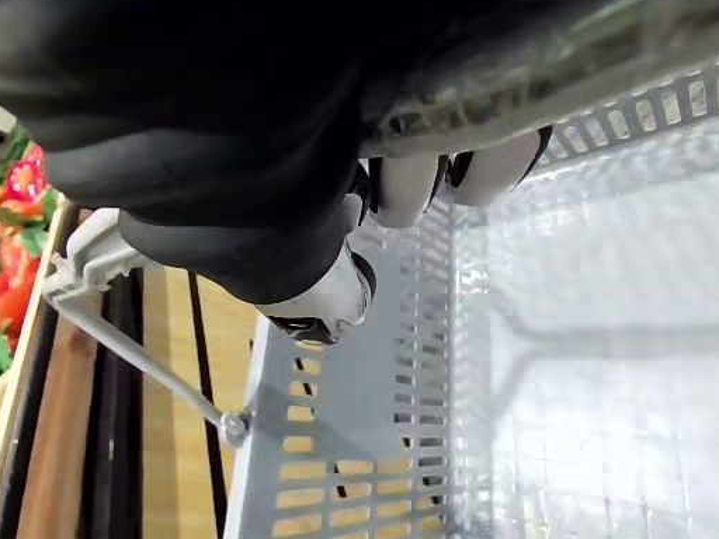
What's the camera depth reading for pixel [459, 521] in inches? Roughly is fine.
12 inches
Give me the range from the camera to pixel [388, 503]. In inches, please. Roughly is fine.
10 inches
Could you figure out which of pixel [539, 178] and pixel [589, 503] is farther away?
Pixel [539, 178]
Is pixel [459, 112] more in the foreground than pixel [413, 520]? Answer yes or no.
Yes
Pixel [388, 503] from pixel [539, 178], distance in inches? Roughly is fine.
10 inches
So how far away from us is pixel [683, 498] in this picture in inches? Roughly is fine.
10 inches
